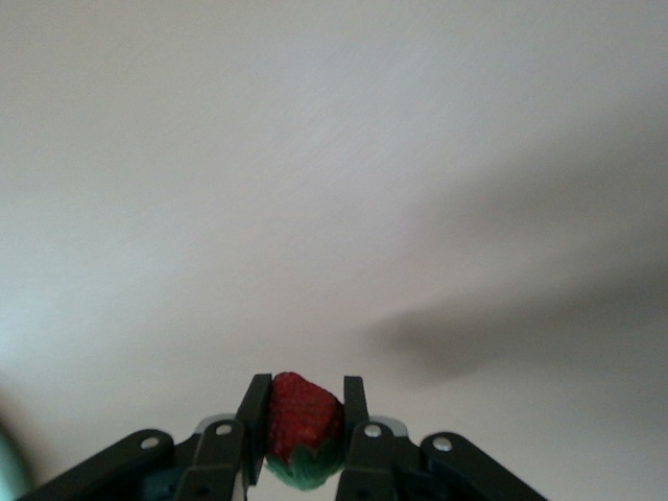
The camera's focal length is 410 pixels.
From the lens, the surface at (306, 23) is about 19.0 cm away.
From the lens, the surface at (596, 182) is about 16.4 cm away.
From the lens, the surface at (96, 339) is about 29.1 cm away.
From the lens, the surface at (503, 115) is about 17.1 cm away.
